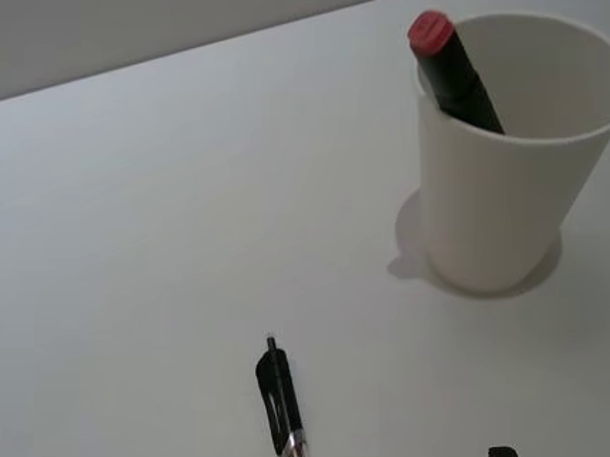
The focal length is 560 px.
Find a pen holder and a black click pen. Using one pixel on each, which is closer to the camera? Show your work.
Pen holder: pixel (517, 169), depth ≈ 23.7 cm
Black click pen: pixel (287, 446), depth ≈ 28.7 cm
Compare the depths: 23.7 < 28.7
Closer: pen holder
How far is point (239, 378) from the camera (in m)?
0.315
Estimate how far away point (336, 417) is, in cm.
30.3
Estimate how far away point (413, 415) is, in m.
0.303
